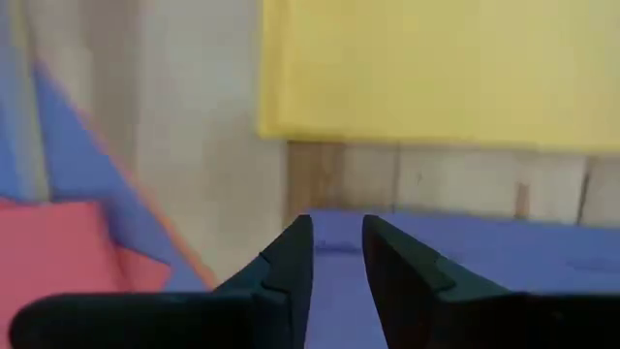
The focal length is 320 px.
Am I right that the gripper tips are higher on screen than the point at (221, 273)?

Yes.

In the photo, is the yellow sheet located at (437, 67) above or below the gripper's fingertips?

Above.

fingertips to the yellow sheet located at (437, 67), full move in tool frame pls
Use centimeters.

5.1 cm to the right, 5.4 cm up and 6.6 cm forward.

